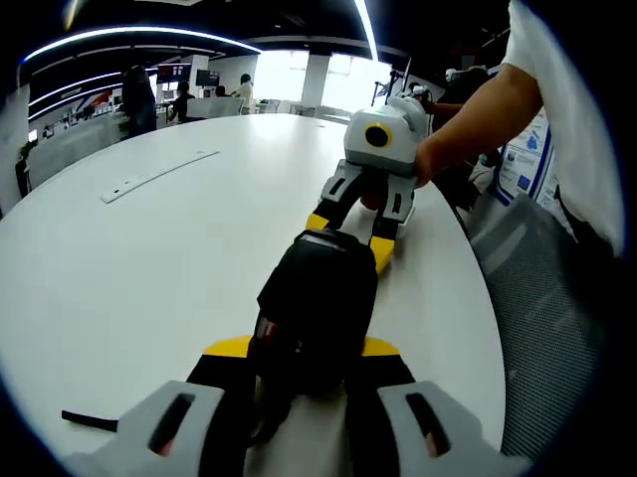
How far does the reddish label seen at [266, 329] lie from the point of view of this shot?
6.8 centimeters
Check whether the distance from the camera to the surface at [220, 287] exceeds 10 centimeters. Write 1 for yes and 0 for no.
1
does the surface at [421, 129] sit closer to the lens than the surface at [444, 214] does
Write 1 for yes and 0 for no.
1
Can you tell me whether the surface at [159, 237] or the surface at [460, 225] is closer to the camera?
the surface at [159, 237]
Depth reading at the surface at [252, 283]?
16.6 centimeters
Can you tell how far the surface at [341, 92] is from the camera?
432.9 centimeters
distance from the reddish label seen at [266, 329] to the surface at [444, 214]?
45.5 centimeters
